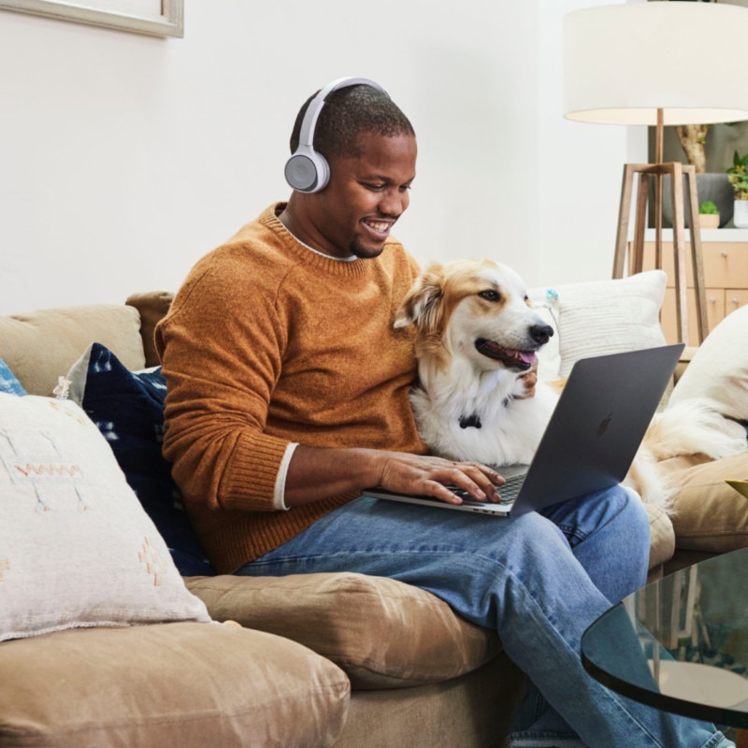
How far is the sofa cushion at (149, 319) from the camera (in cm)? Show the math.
Edge pixels: (161, 291), (145, 367)
Real span ~ 14.9 cm
Span in pixels = sqrt((161 - 145)**2 + (367 - 291)**2) = 78 px
Focal length ~ 1100 px
Depth = focal length * real span / span in pixels = 1100 * 14.9 / 78 = 210.1 cm
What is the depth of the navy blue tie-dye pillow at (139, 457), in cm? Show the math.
Edge pixels: (77, 361), (213, 572)
Real span ~ 37.7 cm
Span in pixels = sqrt((213 - 77)**2 + (572 - 361)**2) = 251 px
Depth = focal length * real span / span in pixels = 1100 * 37.7 / 251 = 165.2 cm
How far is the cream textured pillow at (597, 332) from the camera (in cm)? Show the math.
Edge pixels: (531, 301), (667, 280)
Real span ~ 35.2 cm
Span in pixels = sqrt((667 - 531)**2 + (301 - 280)**2) = 138 px
Depth = focal length * real span / span in pixels = 1100 * 35.2 / 138 = 280.6 cm
